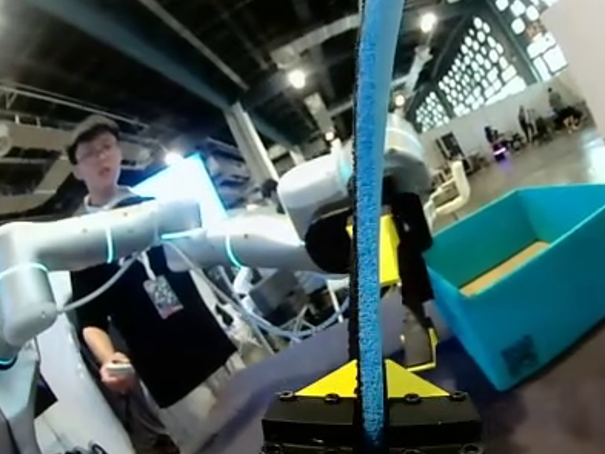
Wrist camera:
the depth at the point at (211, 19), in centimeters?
502.2 centimeters or so.
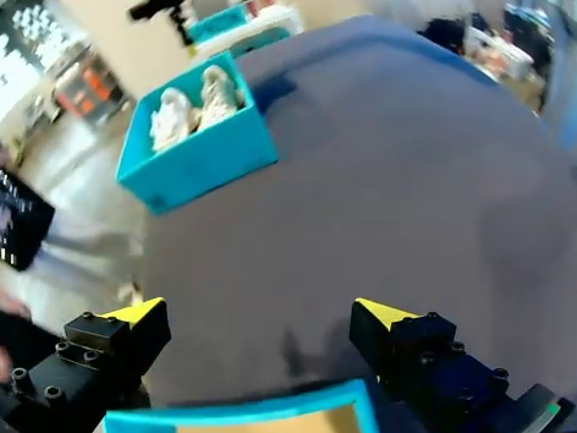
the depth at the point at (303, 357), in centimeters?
31.1 centimeters or so.
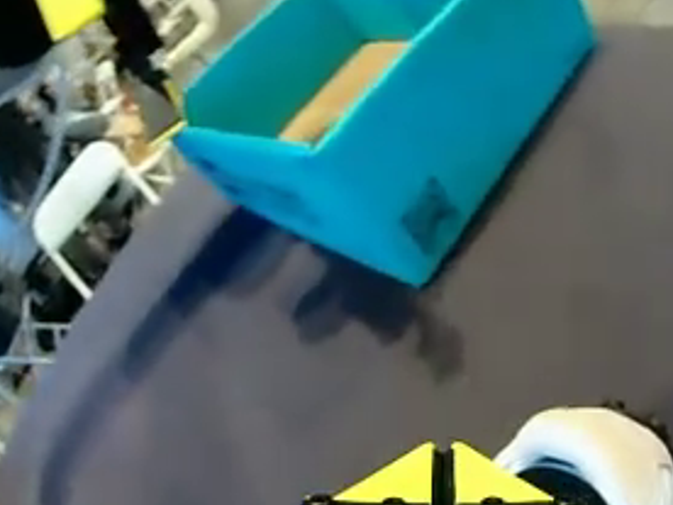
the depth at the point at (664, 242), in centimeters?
27.1 centimeters or so.
